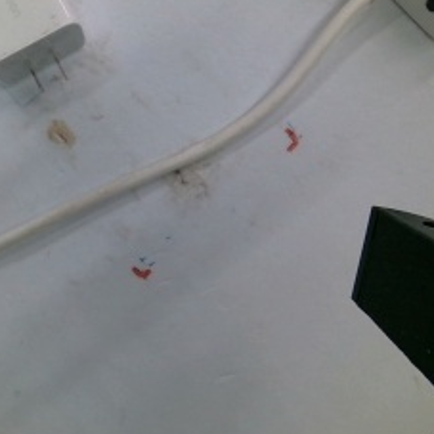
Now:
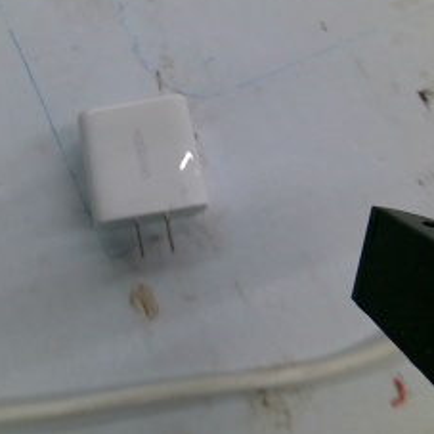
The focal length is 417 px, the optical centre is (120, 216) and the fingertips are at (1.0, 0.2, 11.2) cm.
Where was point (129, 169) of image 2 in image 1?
[3, 14]
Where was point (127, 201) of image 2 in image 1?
[8, 41]
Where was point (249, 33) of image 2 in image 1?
out of view
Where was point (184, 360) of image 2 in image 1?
[107, 169]
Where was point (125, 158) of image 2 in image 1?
out of view
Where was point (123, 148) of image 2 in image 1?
out of view
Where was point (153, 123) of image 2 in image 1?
out of view
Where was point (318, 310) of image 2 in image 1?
[209, 93]
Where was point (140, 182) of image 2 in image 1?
[14, 21]
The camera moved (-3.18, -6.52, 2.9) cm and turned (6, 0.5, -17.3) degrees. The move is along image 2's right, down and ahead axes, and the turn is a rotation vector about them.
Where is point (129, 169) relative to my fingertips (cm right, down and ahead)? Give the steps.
Match in image 1: (3, 14)
Lens distortion: small
Corrected for the turn = (3, 14) rotated by (-6, -0.5, 17.3) degrees = (61, 40)
Shift in y = 40 - 169 = -129 px
Pixels from centre = 40 - 216 = -176 px
Depth = (focal length * move down - pixels from centre * move ahead) / shift = (417 * (-6.52) - (-176) * 2.9) / (-129) = (-2718.84 - (-510.4)) / (-129) = -2208.44 / (-129) = 17.1 cm
Right of the camera = (x - centre x) * depth / focal length = (129 - 120) * 17.1 / 417 = 0.4 cm
Down from the camera = (y - centre y) * depth / focal length = (169 - 216) * 17.1 / 417 = -1.9 cm
Offset = (right, down, depth) - fingertips = (0.4, -1.9, 17.1) - (1.0, 0.2, 11.2) = (-0.6, -2.1, 5.9) cm
Is that point where the fingertips would close? no
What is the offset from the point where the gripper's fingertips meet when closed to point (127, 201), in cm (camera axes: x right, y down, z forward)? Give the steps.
Match in image 1: (8, 41)
Lens distortion: small
Corrected for the turn = (8, 41) rotated by (-6, -0.5, 17.3) degrees = (57, 65)
Shift in y = 65 - 201 = -136 px
Pixels from centre = 65 - 216 = -151 px
Depth = (focal length * move down - pixels from centre * move ahead) / shift = (417 * (-6.52) - (-151) * 2.9) / (-136) = (-2718.84 - (-437.9)) / (-136) = -2280.94 / (-136) = 16.8 cm
Right of the camera = (x - centre x) * depth / focal length = (127 - 120) * 16.8 / 417 = 0.3 cm
Down from the camera = (y - centre y) * depth / focal length = (201 - 216) * 16.8 / 417 = -0.6 cm
Offset = (right, down, depth) - fingertips = (0.3, -0.6, 16.8) - (1.0, 0.2, 11.2) = (-0.7, -0.8, 5.6) cm
Is that point where the fingertips would close? no
